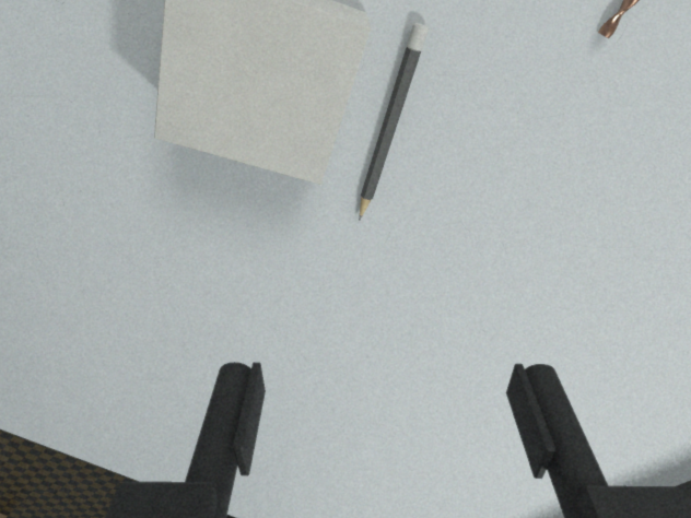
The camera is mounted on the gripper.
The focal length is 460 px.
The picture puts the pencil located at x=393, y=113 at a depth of 0.317 metres.
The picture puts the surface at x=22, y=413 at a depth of 0.530 metres.
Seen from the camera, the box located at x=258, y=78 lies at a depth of 0.258 metres.
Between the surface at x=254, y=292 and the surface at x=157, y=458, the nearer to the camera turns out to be the surface at x=254, y=292.
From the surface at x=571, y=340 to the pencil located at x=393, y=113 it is 0.309 metres.
